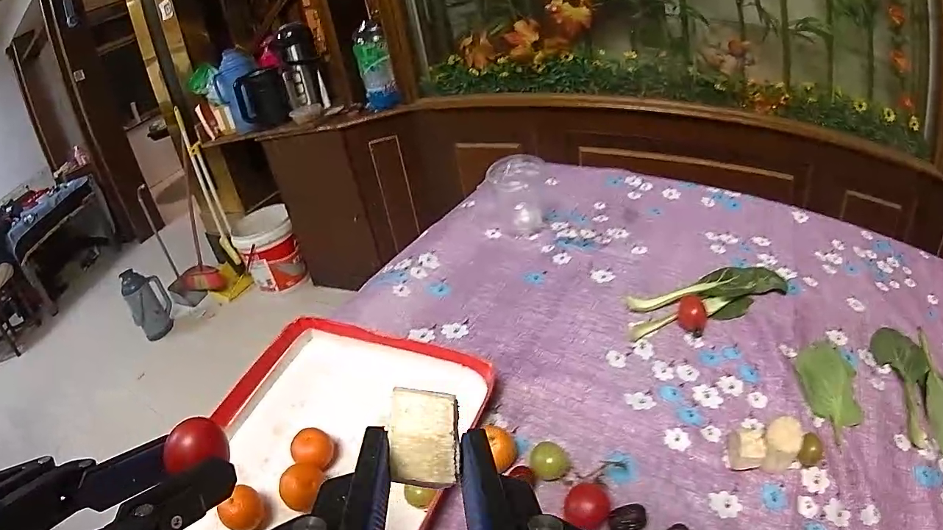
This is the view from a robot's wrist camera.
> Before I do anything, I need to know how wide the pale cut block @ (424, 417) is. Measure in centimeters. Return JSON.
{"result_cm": 1.8}
